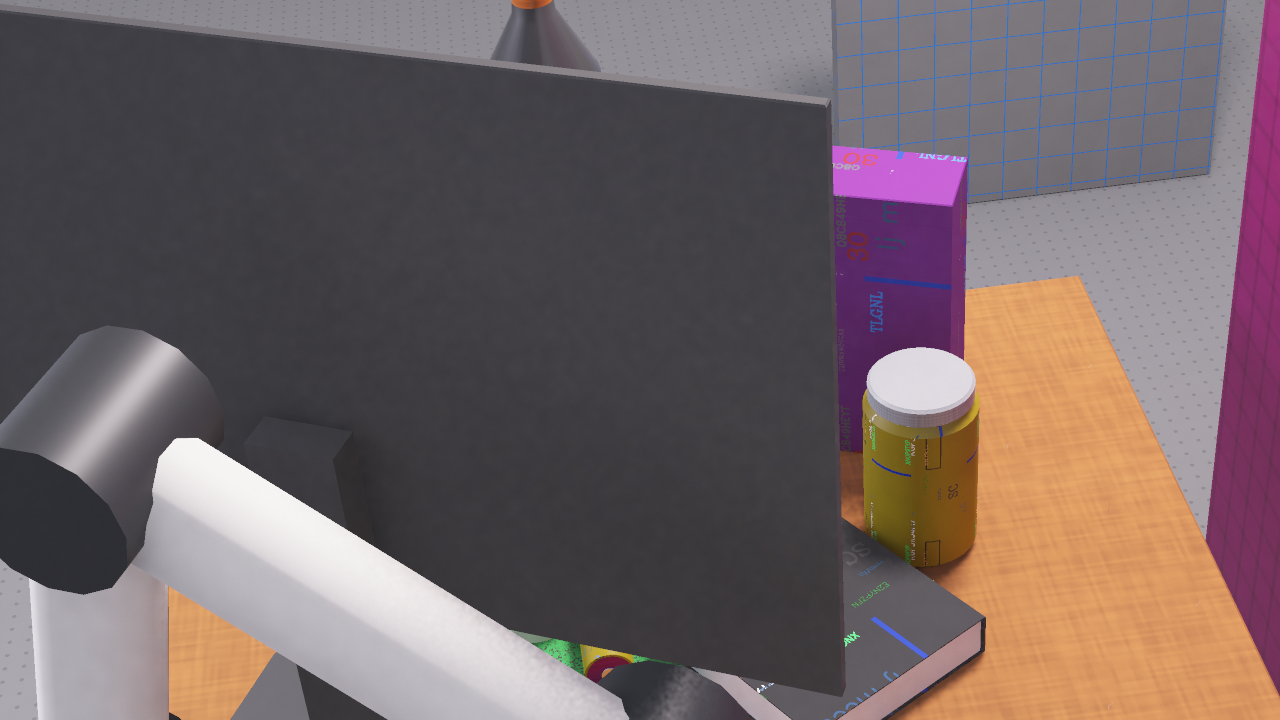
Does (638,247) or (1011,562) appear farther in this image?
(1011,562)

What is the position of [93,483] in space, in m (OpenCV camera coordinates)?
(-0.235, 0.053, 0.933)

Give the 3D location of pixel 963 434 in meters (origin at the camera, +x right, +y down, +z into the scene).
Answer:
(0.211, 0.049, 1.415)

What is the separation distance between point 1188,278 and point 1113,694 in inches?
60.22

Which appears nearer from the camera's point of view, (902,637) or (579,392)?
(579,392)

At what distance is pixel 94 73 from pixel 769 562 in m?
0.43

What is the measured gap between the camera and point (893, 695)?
1366mm

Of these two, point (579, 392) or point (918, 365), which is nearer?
point (579, 392)

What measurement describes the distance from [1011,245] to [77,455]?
2111 mm

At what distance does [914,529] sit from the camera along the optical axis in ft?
4.77

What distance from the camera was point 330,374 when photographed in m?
1.17

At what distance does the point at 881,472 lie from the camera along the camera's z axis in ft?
4.72

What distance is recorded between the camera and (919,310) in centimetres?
148.7

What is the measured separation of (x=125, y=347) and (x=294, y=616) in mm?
146

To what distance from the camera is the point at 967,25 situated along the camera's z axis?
2.82 metres

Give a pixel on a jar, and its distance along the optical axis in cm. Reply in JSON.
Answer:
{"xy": [921, 455], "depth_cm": 141.4}

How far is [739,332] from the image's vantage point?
105.7 centimetres

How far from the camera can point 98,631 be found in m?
1.02
